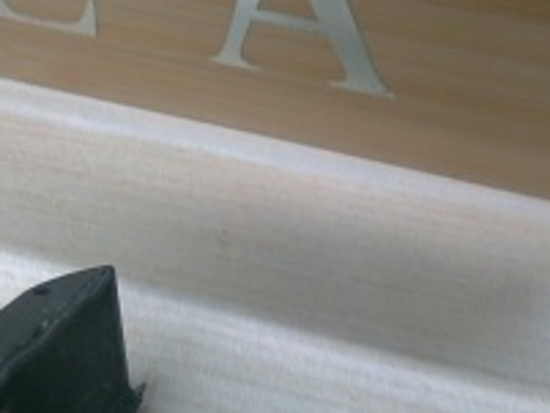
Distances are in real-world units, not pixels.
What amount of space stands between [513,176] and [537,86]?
2.3cm

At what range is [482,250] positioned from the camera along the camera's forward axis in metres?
0.106

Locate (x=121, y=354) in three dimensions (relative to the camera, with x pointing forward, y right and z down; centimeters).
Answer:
(8.3, -2.1, 2.0)

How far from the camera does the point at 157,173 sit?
0.122 meters

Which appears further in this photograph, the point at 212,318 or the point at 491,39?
the point at 212,318

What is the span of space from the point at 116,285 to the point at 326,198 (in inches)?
1.84

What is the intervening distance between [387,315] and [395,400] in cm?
1.5

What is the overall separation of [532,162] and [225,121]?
2.37 inches

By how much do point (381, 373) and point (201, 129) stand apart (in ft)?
0.204

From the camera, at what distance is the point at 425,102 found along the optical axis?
99 mm

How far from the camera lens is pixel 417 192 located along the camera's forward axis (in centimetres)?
11.3

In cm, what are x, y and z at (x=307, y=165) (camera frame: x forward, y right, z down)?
(11.9, 0.7, -0.8)

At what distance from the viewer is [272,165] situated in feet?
0.394

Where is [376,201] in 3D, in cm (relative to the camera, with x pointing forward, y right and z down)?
(11.3, 2.0, -0.1)

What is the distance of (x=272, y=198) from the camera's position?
116mm

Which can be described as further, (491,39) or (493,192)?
(493,192)

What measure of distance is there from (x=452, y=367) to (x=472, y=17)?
0.180ft

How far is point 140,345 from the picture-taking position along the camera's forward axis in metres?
0.104

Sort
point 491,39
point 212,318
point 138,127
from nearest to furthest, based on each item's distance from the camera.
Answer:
point 491,39 → point 212,318 → point 138,127

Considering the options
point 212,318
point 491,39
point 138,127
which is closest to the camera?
point 491,39

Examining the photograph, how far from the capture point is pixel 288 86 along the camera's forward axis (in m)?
0.108

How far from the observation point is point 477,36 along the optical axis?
0.279ft
